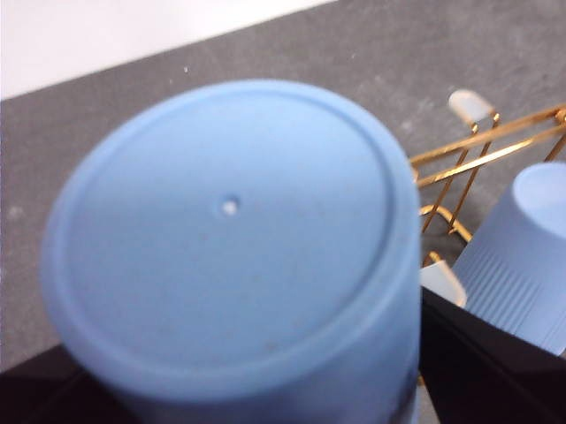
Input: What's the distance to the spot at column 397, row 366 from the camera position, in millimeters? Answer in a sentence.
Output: It's 71 mm away.
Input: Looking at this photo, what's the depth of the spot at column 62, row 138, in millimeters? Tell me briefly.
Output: 482 mm, roughly.
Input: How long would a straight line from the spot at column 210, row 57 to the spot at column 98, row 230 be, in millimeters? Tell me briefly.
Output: Around 547 mm, point to point.
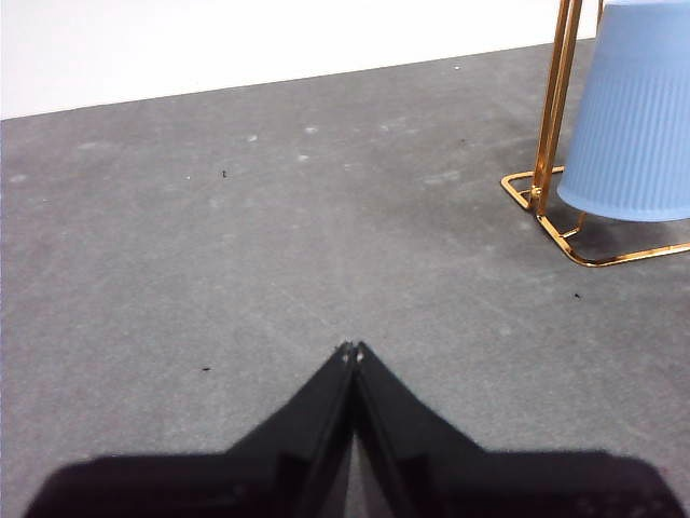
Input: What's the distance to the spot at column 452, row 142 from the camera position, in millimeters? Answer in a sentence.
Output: It's 483 mm away.
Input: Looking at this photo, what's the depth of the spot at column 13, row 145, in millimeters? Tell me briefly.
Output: 582 mm, roughly.
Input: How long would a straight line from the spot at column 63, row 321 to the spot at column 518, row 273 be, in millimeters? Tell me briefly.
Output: Around 292 mm, point to point.
